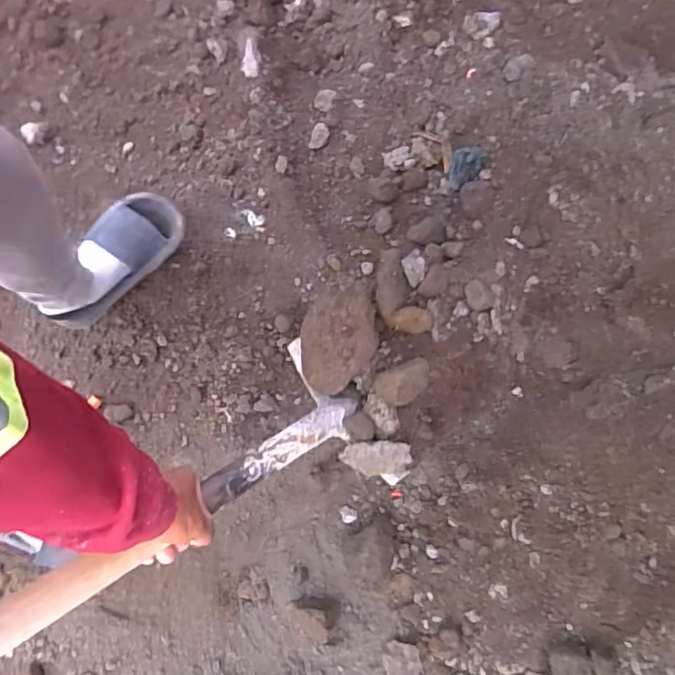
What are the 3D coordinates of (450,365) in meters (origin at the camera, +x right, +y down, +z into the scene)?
(0.134, 0.033, 0.676)

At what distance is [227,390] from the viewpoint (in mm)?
973

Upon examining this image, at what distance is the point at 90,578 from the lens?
486mm

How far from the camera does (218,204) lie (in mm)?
1079

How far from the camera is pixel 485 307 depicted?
688 millimetres

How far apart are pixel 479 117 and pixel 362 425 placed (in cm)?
67.3

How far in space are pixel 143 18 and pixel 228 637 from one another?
1.260 m

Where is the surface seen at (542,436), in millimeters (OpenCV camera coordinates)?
(320, 156, 895)

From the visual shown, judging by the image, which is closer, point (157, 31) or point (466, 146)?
point (466, 146)

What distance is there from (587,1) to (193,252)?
0.941 meters

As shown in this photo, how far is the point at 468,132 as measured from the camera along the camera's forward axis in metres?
1.073

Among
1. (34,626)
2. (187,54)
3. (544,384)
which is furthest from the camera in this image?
(187,54)

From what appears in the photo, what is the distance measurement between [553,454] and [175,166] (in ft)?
2.817

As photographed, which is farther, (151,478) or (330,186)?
(330,186)

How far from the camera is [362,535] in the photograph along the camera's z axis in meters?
0.892

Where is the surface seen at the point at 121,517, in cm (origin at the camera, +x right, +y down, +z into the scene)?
(-16.0, 13.4, 42.5)

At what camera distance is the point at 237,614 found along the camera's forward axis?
2.904 feet

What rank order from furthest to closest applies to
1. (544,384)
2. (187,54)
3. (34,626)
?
1. (187,54)
2. (544,384)
3. (34,626)

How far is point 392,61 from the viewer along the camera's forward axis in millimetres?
1158

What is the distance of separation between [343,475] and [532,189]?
0.604 m

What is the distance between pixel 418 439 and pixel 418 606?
363 millimetres

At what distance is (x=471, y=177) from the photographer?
3.477 ft
